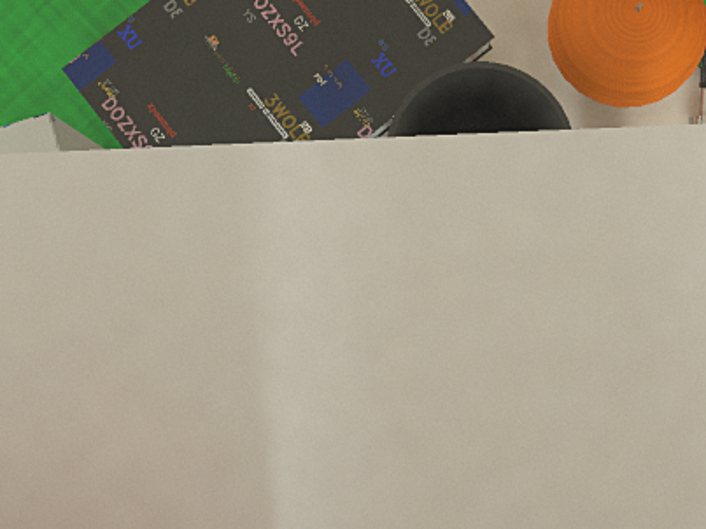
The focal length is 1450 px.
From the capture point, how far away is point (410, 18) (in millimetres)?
755

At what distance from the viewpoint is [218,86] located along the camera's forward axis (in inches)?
29.83

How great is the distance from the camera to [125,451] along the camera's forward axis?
8.00 inches

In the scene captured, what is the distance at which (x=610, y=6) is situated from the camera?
0.703m

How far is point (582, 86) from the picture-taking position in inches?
28.71

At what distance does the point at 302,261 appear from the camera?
204mm

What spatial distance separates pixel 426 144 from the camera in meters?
0.204

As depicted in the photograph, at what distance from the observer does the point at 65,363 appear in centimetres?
20.4

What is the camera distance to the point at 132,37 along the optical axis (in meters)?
0.762
